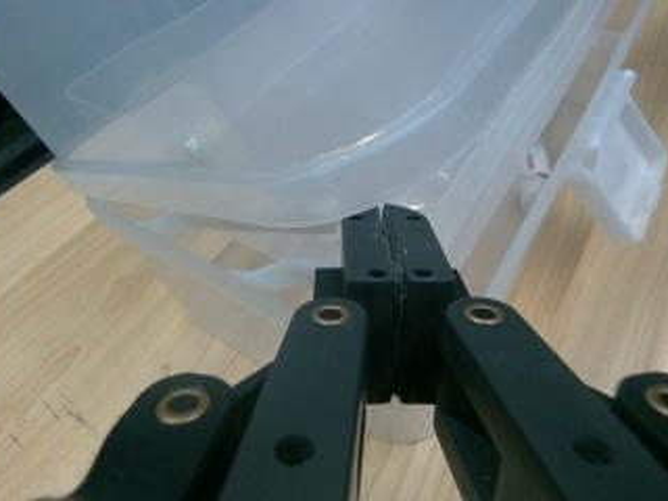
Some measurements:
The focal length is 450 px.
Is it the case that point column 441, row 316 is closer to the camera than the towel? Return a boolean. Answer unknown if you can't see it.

unknown

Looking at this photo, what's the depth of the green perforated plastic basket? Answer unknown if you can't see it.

unknown

